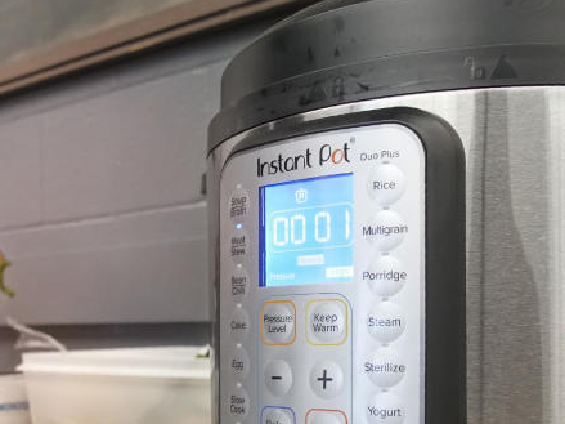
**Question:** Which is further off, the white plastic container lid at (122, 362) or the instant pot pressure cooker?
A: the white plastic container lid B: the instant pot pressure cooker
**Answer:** A

